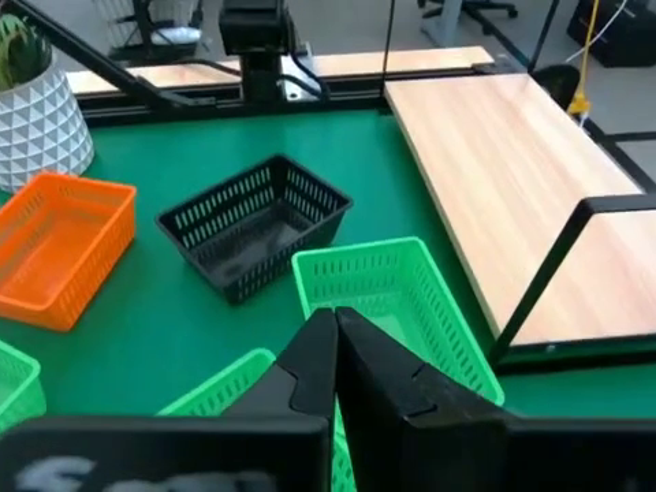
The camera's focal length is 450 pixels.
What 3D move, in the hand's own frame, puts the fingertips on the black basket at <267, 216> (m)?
Move 0.035 m left, 0.078 m down and 0.364 m forward.
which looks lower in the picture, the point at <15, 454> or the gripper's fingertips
The point at <15, 454> is lower in the picture.
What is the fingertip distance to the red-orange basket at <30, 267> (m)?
Around 0.418 m, I'd say.
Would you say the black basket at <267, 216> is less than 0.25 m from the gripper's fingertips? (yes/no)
no
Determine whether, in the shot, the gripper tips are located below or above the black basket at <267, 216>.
In the shot, the gripper tips are below the black basket at <267, 216>.
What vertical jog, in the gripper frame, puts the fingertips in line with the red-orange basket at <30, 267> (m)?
Move the gripper 0.112 m down.
